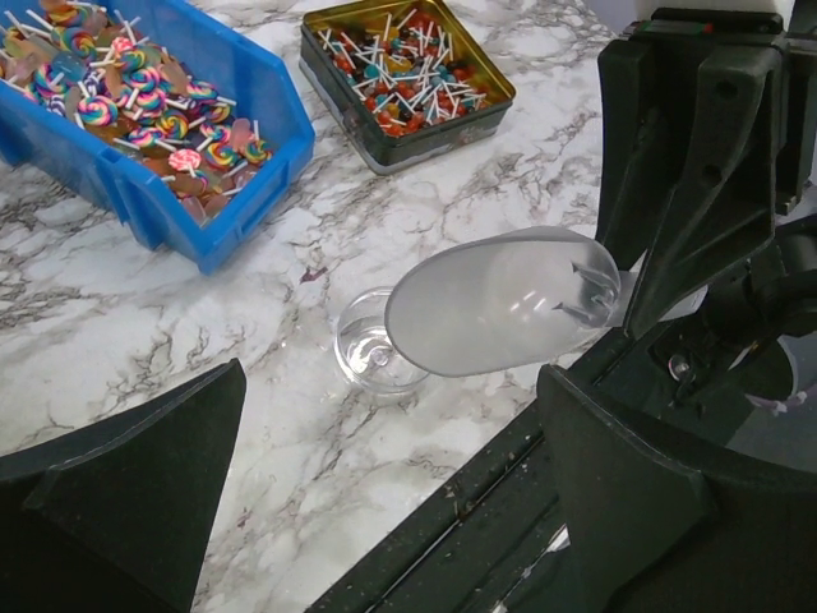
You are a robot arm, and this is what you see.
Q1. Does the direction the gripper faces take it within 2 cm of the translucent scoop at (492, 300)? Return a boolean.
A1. false

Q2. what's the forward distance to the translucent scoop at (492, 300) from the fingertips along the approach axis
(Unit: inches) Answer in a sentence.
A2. Along the tool axis, the translucent scoop at (492, 300) sits beyond the tool tip by 1.4 in.

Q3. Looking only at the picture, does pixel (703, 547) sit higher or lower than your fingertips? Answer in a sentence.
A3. In the picture, pixel (703, 547) appears lower than the fingertips.

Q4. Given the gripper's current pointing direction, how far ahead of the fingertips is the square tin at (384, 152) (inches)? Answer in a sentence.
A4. The axial distance from the jaws to the square tin at (384, 152) is 13.4 in.

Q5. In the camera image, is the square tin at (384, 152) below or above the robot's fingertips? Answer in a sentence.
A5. The square tin at (384, 152) appears above the robot's fingertips in the camera image.

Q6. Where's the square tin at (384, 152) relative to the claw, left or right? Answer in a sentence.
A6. To reach the square tin at (384, 152), the hand has to go left.

